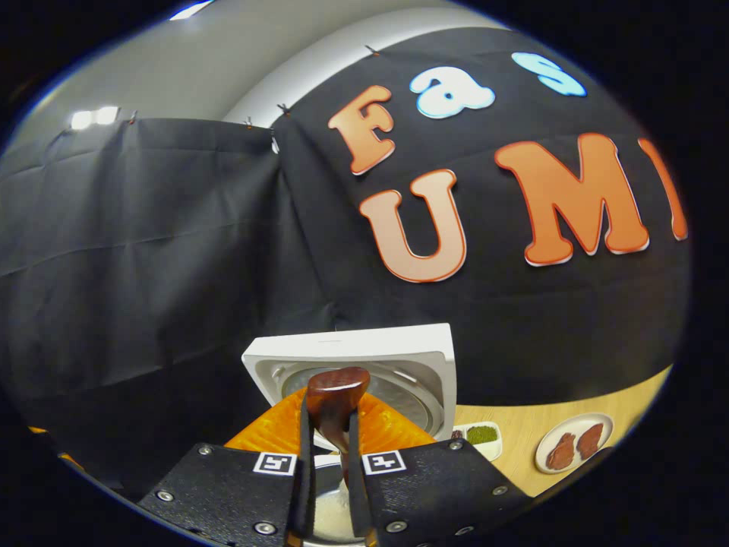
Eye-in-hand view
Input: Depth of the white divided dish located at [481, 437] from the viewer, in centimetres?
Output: Roughly 37.9cm.
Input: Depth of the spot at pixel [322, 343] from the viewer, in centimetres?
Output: Roughly 22.7cm.
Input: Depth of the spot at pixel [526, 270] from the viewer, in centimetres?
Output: Roughly 50.9cm.
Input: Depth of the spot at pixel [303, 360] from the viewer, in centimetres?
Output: Roughly 21.6cm.
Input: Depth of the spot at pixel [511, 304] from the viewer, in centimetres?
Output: Roughly 55.1cm.
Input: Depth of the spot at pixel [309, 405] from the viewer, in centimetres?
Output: Roughly 10.1cm.
